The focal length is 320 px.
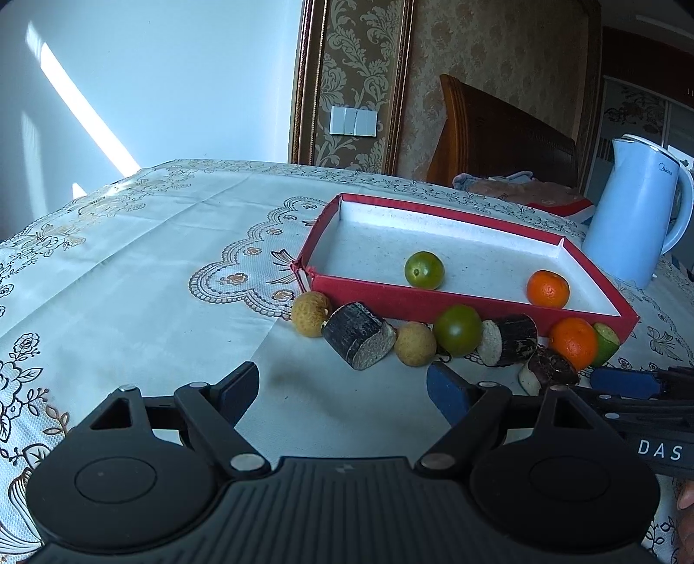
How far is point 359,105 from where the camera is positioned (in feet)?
3.012

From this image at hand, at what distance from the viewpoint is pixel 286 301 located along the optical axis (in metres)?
0.242

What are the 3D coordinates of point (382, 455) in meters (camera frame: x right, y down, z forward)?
(0.019, 0.081, 0.143)

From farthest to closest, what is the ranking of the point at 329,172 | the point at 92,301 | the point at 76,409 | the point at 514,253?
the point at 329,172, the point at 514,253, the point at 92,301, the point at 76,409

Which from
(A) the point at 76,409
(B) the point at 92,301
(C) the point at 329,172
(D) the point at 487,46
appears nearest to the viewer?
(A) the point at 76,409

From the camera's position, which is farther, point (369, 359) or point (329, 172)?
point (329, 172)

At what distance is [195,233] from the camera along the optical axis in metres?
0.331

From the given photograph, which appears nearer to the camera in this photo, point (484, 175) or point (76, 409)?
point (76, 409)

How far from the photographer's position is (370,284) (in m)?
0.216

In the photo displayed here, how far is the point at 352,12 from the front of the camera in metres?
0.723

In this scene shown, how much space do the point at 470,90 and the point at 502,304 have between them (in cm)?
131.8

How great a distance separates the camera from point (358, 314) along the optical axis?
0.190m

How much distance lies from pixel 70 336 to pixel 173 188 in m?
0.372

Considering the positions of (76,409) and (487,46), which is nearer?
(76,409)

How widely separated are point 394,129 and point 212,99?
61.8cm

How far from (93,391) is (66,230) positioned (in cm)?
32.5

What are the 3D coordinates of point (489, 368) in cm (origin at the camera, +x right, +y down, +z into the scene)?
(10.0, 5.4, 20.2)

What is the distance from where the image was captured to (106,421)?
0.226 feet

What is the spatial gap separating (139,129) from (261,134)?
355 millimetres

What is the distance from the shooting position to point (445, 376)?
0.384ft

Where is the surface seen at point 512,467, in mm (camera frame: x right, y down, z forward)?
(35, 37, 53)

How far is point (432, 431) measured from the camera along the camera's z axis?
15.7cm

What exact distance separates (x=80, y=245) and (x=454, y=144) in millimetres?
1238
